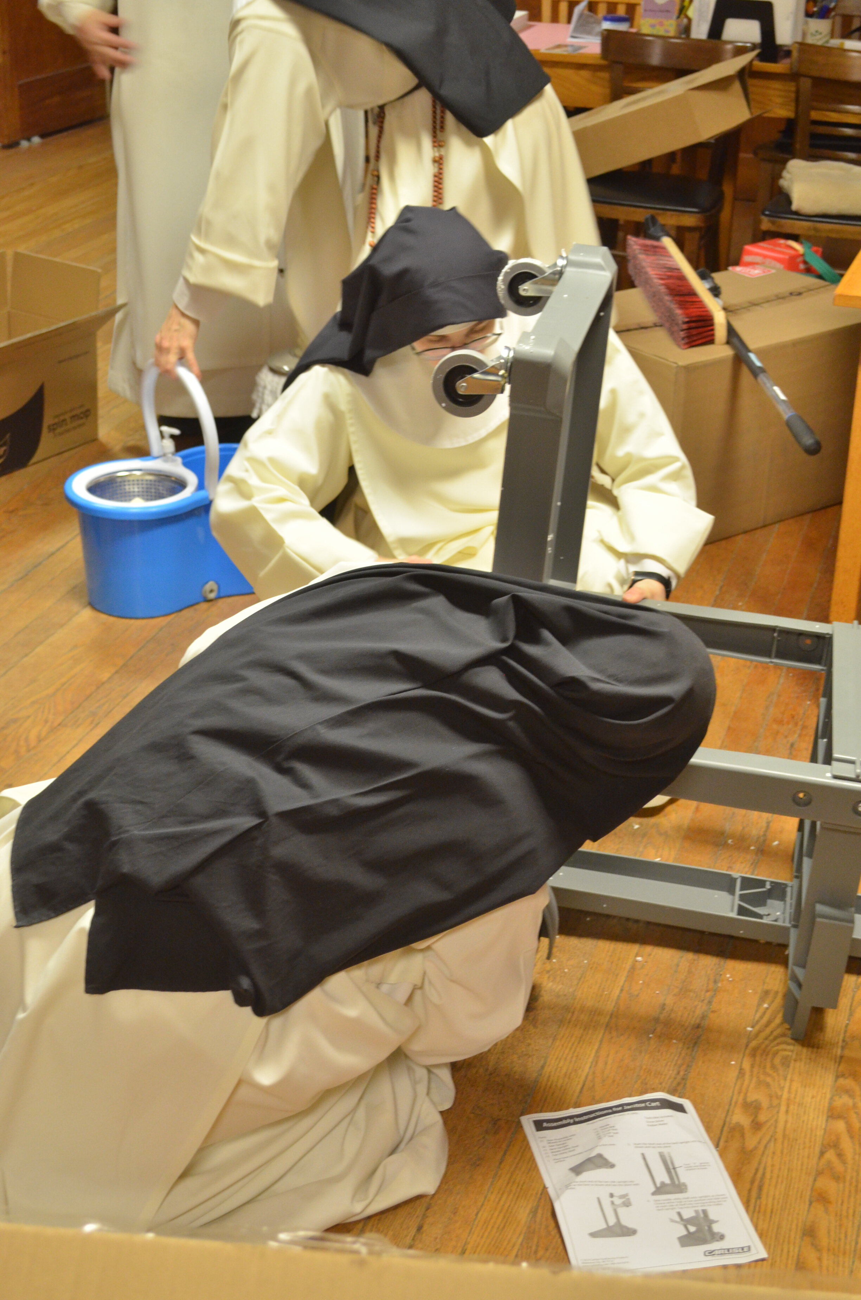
Who's closer to the camera, the surface at <231, 413> or the spin mop bucket at <156, 521>? spin mop bucket at <156, 521>
Who's closer to the camera, the eyeglasses or the surface at <664, 707>? surface at <664, 707>
Give the depth of the surface at <372, 619> relative to the camera. (in meters) A rough figure will do. Digits only. 2.4
What depth would a depth sensor at the camera report for the surface at <134, 757> in meters? A rough figure will do. Digits only. 2.3
